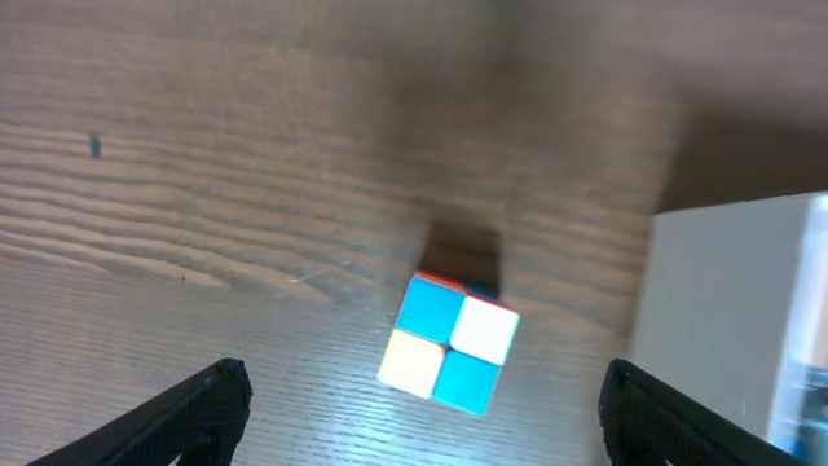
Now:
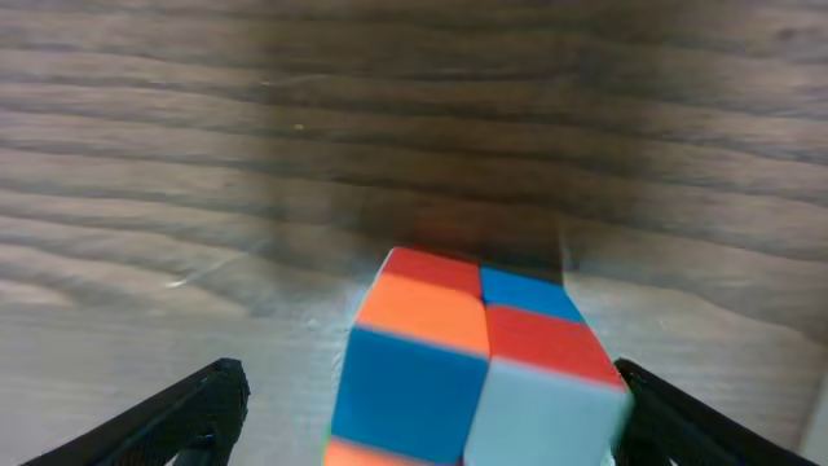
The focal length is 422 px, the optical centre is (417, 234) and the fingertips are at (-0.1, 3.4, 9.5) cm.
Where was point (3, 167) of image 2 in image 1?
[215, 209]
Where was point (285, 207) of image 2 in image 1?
[362, 245]
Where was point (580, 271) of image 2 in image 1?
[508, 292]
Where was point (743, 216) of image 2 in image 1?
[585, 270]
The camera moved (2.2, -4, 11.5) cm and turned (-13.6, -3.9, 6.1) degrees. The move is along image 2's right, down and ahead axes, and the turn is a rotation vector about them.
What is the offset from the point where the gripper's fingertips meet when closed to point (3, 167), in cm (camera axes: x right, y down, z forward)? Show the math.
In image 1: (215, 209)
Lens distortion: small
With the camera's turn undone = (215, 209) rotated by (13.6, 3.9, -6.1) degrees = (236, 128)
Shift in x = 236 - 3 = 233 px
Pixels from centre = 236 - 417 = -181 px
Depth = (focal length * move right - pixels from centre * move ahead) / shift = (422 * 2.2 - (-181) * 11.5) / 233 = (928.4 - (-2081.5)) / 233 = 3009.9 / 233 = 12.9 cm
Right of the camera ~ -12.8 cm
Down from the camera ~ -2.1 cm
From the fingertips = (right, down, depth) - fingertips = (-12.8, -2.1, 12.9) - (-0.1, 3.4, 9.5) = (-12.7, -5.5, 3.4) cm
Is that point where the fingertips would close? no
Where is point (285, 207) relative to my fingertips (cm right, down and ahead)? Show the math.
In image 1: (362, 245)
Lens distortion: small
With the camera's turn undone = (362, 245) rotated by (13.6, 3.9, -6.1) degrees = (386, 148)
Shift in x = 386 - 285 = 101 px
Pixels from centre = 386 - 417 = -31 px
Depth = (focal length * move right - pixels from centre * move ahead) / shift = (422 * 2.2 - (-31) * 11.5) / 101 = (928.4 - (-356.5)) / 101 = 1284.9 / 101 = 12.7 cm
Right of the camera = (x - centre x) * depth / focal length = (285 - 417) * 12.7 / 422 = -4.0 cm
Down from the camera = (y - centre y) * depth / focal length = (207 - 234) * 12.7 / 422 = -0.8 cm
From the fingertips = (right, down, depth) - fingertips = (-4.0, -0.8, 12.7) - (-0.1, 3.4, 9.5) = (-3.9, -4.2, 3.2) cm
Is that point where the fingertips would close? no
